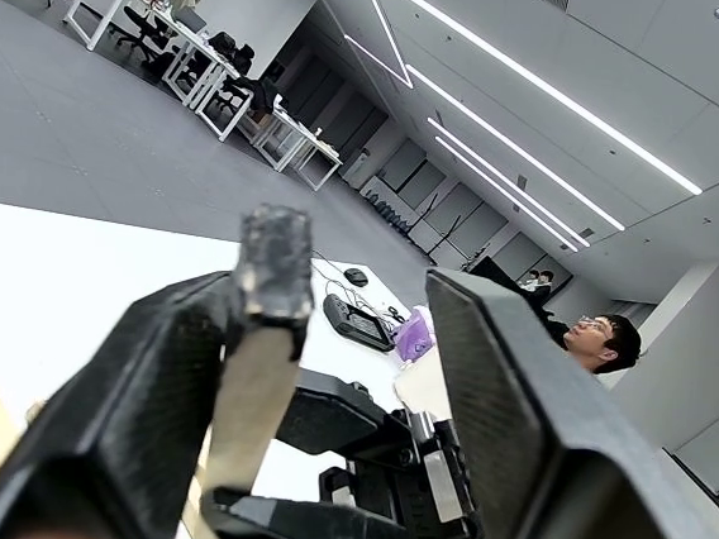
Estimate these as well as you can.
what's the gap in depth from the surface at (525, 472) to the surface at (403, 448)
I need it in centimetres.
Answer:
approx. 12.2 cm
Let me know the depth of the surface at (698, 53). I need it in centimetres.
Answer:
approx. 203.7 cm
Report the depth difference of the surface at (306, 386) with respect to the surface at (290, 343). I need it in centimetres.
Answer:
approx. 8.7 cm
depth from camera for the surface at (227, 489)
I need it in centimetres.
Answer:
approx. 10.0 cm
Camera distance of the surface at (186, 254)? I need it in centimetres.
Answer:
approx. 56.7 cm
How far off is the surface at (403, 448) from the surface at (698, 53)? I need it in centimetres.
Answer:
approx. 283.7 cm
